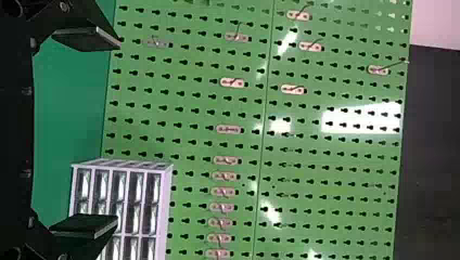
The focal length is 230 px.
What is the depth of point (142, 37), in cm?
72.6
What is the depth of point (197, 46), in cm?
74.2
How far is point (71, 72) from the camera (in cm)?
52.0
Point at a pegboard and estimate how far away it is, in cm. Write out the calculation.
Location: (310, 143)
Edges: (104, 128), (400, 130)
Apparent size = √((400 - 104)² + (130 - 128)²) = 296 px
Real size ≈ 99.5 cm
Depth = focal length × real size / apparent size = 230 × 99.5 / 296 = 77.3 cm
